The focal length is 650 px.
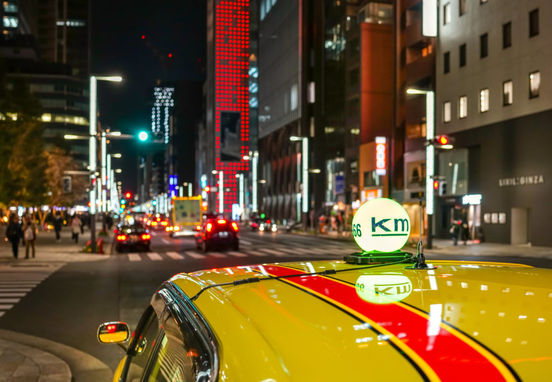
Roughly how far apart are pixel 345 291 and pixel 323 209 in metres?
77.8

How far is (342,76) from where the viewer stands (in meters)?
72.8

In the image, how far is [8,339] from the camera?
9492 mm

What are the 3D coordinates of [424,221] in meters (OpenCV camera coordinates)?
(11.41, 2.36, 49.88)

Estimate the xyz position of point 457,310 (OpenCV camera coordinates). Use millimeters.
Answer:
(536, 354, 1918)

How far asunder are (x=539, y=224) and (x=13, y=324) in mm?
30170

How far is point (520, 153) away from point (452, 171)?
8.00m

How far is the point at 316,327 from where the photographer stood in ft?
5.93

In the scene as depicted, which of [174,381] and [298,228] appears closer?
[174,381]

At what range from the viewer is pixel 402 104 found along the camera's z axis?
5562 centimetres

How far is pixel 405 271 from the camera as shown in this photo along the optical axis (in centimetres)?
271

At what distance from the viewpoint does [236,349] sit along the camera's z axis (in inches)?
67.5

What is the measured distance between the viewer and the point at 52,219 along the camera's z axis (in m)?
62.7

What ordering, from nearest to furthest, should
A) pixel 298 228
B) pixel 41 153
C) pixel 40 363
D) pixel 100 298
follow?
pixel 40 363, pixel 100 298, pixel 41 153, pixel 298 228

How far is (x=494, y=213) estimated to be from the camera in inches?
1532

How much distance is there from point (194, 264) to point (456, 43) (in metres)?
27.8

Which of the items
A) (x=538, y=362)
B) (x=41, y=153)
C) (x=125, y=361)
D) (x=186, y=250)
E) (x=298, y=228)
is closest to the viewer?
(x=538, y=362)

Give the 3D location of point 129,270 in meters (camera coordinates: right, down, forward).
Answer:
(-4.65, 2.53, 20.56)

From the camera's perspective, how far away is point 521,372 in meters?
1.44

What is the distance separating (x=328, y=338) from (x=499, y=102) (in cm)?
3880

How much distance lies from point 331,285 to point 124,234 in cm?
2930

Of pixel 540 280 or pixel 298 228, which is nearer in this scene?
pixel 540 280

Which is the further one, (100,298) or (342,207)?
(342,207)
